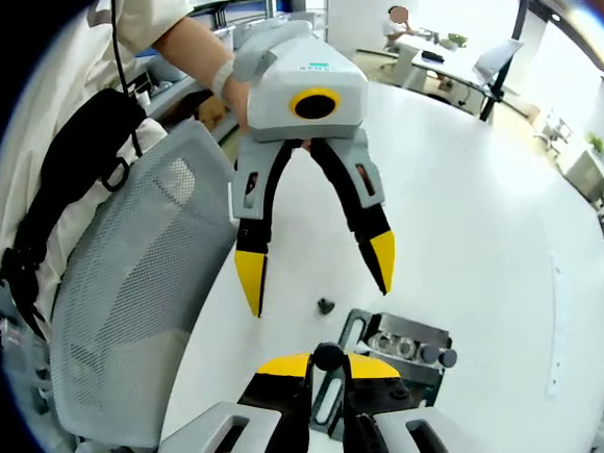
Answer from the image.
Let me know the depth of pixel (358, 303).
24.3 centimeters

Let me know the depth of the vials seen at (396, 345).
17.0 centimeters

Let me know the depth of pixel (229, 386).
20.0 centimeters

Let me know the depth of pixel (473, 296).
22.7 centimeters

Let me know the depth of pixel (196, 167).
26.5 centimeters

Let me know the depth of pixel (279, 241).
29.5 centimeters

